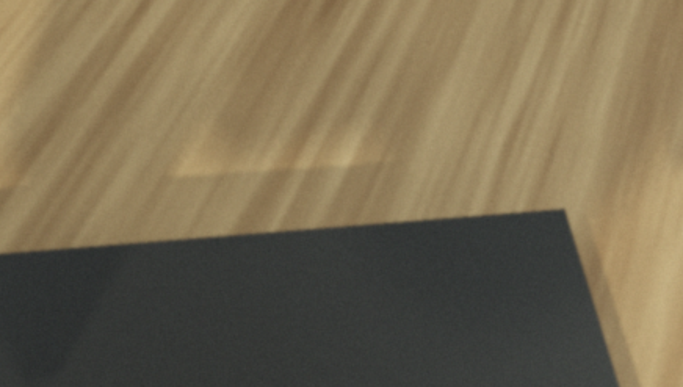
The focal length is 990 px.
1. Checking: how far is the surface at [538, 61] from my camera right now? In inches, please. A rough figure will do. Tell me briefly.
The range from the camera to the surface at [538, 61] is 7 in.
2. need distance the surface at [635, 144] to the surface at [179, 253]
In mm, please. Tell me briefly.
Straight-line distance, the surface at [635, 144] to the surface at [179, 253]: 84 mm.
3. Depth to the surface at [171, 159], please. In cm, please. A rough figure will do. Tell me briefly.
Along the camera's viewing axis, the surface at [171, 159] is 17 cm out.
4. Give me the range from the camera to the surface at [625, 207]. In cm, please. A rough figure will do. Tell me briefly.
The camera sees the surface at [625, 207] at a depth of 17 cm.
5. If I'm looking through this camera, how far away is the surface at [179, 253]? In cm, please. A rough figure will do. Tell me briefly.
Relative to the camera, the surface at [179, 253] sits at a depth of 15 cm.
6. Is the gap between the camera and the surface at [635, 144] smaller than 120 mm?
no
